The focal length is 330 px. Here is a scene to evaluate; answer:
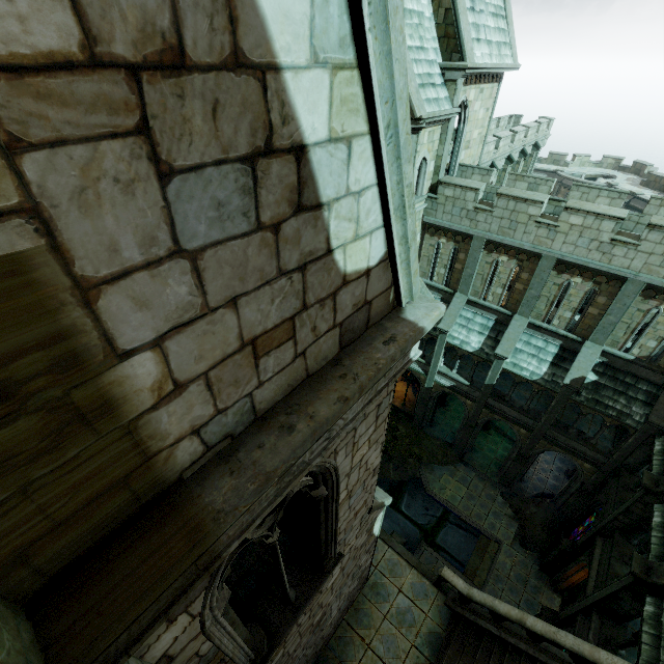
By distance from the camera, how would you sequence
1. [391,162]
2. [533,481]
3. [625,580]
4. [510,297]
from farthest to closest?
[533,481] > [510,297] > [625,580] > [391,162]

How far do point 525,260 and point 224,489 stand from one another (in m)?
17.5

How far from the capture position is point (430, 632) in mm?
11148

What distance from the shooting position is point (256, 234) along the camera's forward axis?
1698 mm

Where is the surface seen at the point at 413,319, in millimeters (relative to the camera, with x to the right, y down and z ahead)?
(826, -132, 3367)

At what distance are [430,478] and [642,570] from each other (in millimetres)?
12470

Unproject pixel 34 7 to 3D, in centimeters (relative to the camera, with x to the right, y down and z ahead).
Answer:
(-76, -83, 85)

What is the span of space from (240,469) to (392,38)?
2.56 meters

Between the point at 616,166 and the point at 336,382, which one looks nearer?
the point at 336,382

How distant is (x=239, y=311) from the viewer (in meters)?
1.84

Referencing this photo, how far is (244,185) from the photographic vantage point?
4.99 ft

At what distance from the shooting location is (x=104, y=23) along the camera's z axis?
964 millimetres

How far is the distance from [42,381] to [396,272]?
254 centimetres

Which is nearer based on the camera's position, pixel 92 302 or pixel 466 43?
pixel 92 302

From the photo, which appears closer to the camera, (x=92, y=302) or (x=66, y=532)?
(x=92, y=302)

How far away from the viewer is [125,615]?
1581 mm

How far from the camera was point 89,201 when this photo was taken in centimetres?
111

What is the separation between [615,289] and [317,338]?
661 inches

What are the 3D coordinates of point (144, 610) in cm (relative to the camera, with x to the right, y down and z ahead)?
(-101, 150, 178)

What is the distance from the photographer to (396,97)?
6.25 feet

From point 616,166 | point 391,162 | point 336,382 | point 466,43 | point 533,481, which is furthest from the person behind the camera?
point 616,166

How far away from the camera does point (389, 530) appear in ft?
64.2

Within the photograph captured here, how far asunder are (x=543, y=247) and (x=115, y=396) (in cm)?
1749
